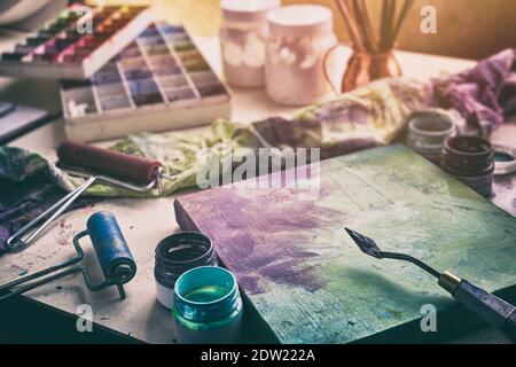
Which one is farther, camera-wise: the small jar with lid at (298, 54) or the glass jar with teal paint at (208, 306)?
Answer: The small jar with lid
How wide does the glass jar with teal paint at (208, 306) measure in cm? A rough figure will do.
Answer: Around 4 cm
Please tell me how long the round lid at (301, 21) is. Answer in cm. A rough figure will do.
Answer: Around 5 cm
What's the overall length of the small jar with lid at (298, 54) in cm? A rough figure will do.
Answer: Around 8 cm
